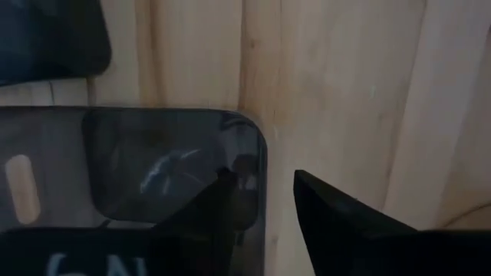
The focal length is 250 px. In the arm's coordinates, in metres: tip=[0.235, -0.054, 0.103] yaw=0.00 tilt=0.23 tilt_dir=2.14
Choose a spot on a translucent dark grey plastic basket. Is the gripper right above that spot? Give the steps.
Translucent dark grey plastic basket: pixel (154, 164)
Going straight down, the gripper lands at: (275, 141)
Offset right in the picture ≈ -0.116 m
Offset up in the picture ≈ -0.024 m
Picture right, in the arm's axes = (cos(yaw), sin(yaw)) = (cos(0.00), sin(0.00)) = (1.000, 0.000)
Picture up, in the arm's axes = (-sin(yaw), cos(yaw)) = (0.000, 1.000)
Move = offset right * picture right + offset up * picture up = -0.116 * (1.000, 0.000) + (-0.024) * (0.000, 1.000) = (-0.116, -0.024) m
Target = tip + move = (0.235, -0.054) + (-0.116, -0.024) = (0.119, -0.078) m
Distance to move = sqrt((-0.116)^2 + (-0.024)^2) = 0.118 m
Lined up (within 0.02 m)? 0.118 >= 0.02, so no
